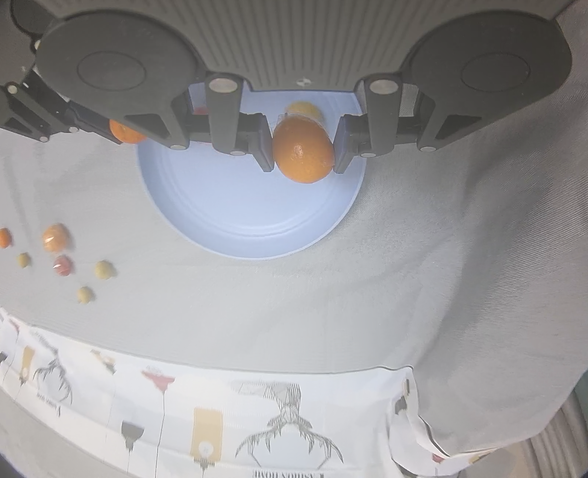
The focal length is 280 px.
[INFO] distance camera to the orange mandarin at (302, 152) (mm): 127
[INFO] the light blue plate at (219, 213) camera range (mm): 250
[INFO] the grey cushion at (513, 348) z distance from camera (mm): 157
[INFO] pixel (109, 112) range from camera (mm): 61
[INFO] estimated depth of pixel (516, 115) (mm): 141
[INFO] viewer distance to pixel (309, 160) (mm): 130
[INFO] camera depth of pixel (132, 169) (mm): 235
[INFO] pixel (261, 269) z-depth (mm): 288
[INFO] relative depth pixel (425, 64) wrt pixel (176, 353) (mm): -336
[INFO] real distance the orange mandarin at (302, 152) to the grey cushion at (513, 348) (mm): 219
